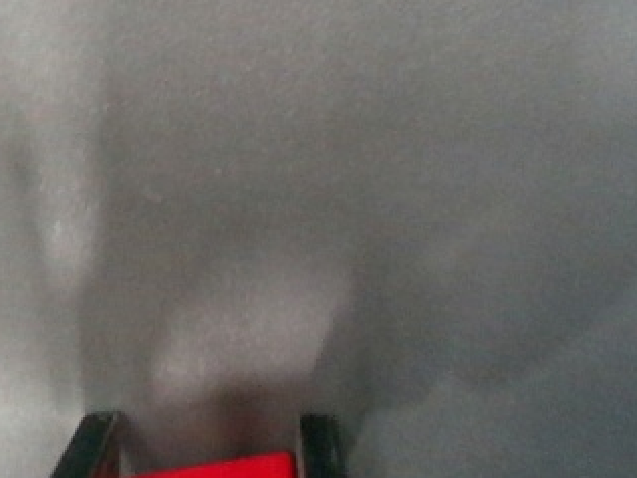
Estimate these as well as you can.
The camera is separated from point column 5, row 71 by 0.122 m.
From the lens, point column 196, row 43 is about 0.124 m away.
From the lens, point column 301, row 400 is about 0.153 m away.
